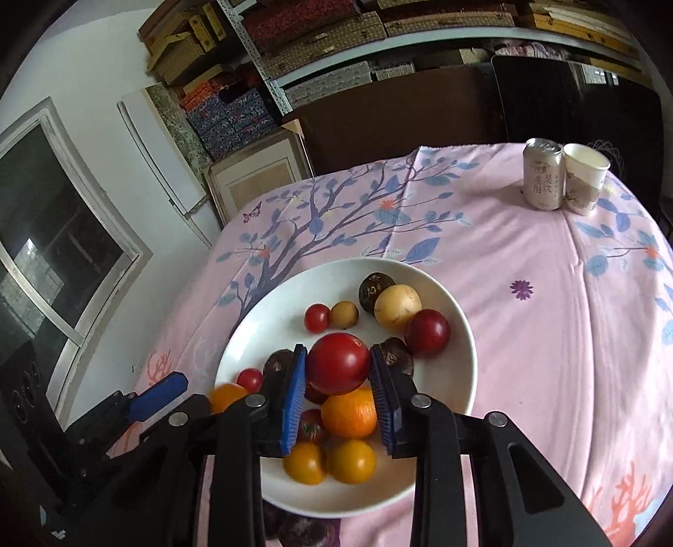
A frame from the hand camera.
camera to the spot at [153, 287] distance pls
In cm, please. 106.1
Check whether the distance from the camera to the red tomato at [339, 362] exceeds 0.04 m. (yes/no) Yes
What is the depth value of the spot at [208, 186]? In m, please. 1.344
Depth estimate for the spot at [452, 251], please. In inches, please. 11.4
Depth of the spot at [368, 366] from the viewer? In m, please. 0.113
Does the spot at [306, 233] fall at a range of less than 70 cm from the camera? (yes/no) Yes
